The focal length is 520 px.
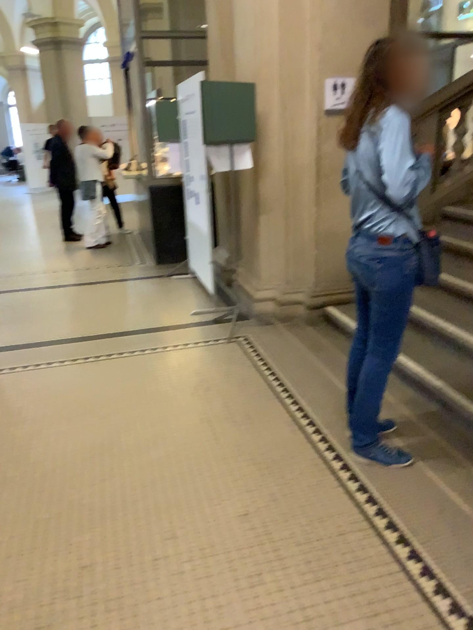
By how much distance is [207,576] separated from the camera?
1837 mm

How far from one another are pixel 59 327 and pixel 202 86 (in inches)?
87.2

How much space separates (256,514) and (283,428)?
69 centimetres

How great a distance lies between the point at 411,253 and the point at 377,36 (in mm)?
2322

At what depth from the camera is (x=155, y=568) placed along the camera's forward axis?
6.15 feet

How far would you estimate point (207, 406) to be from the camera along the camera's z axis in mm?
3020

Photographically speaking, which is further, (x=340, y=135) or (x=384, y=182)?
(x=340, y=135)

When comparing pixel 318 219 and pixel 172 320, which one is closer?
pixel 318 219

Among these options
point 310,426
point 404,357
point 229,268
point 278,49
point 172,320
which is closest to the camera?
point 310,426

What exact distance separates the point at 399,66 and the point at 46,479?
2341 millimetres

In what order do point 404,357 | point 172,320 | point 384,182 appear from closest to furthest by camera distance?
point 384,182 → point 404,357 → point 172,320

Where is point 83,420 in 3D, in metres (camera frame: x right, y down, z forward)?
(-0.86, 0.60, 2.90)

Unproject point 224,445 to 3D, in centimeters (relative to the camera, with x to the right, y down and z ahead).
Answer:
(-7, 67, 262)

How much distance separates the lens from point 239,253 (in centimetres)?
473

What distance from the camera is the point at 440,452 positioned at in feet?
8.16

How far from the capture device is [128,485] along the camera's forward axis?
2344 mm

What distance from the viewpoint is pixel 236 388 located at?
322 cm

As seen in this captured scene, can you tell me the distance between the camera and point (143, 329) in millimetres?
4211

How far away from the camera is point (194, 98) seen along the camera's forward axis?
357cm

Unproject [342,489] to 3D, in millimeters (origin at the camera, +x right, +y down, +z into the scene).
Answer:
(457, 770, 2260)

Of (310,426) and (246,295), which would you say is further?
(246,295)

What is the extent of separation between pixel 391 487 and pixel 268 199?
2.60 metres

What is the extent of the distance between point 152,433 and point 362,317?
4.13ft
